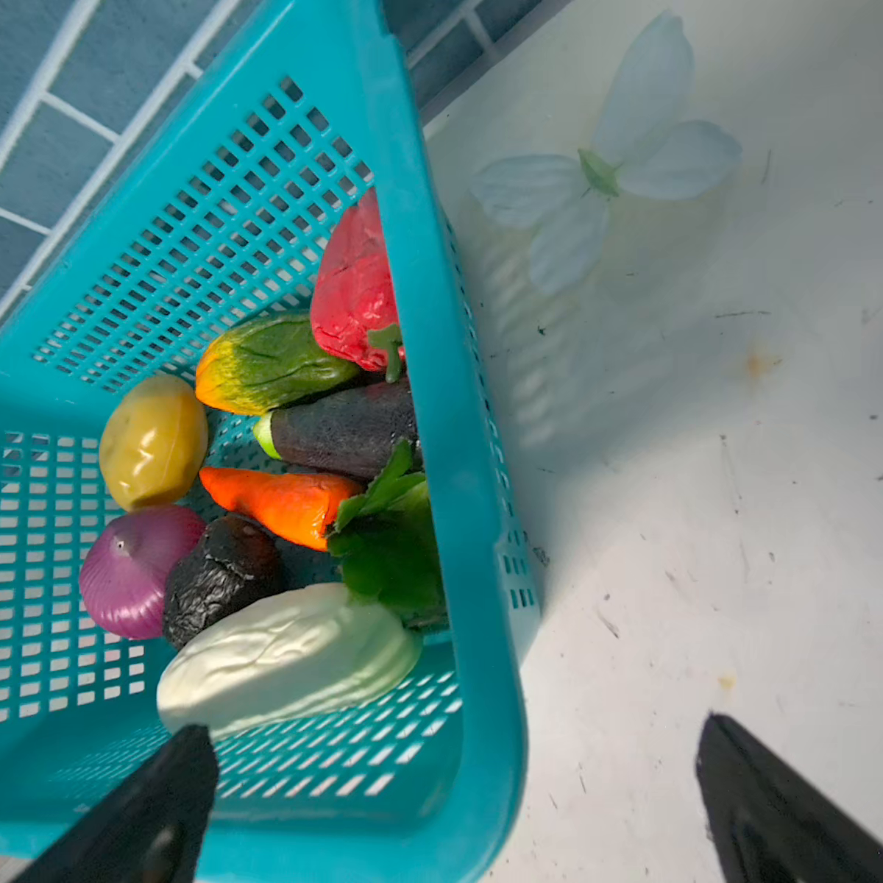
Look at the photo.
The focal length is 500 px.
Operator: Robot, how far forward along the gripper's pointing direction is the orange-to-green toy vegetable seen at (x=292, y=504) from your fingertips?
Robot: 134 mm.
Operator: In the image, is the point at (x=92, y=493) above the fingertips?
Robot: Yes.
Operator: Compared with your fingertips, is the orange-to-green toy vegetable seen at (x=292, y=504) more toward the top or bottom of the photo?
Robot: Top.
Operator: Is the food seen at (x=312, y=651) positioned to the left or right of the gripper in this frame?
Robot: Left.
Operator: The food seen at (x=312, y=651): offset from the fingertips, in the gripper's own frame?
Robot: Left: 50 mm / down: 56 mm / forward: 76 mm.
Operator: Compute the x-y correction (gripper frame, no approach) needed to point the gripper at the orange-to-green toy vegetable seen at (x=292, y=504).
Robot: Left: 69 mm / down: 31 mm.
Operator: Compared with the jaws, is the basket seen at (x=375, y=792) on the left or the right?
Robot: Left.
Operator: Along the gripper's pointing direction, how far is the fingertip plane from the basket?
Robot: 18 mm.
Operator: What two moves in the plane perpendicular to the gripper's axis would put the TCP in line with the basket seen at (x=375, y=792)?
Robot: Left: 18 mm / down: 43 mm.
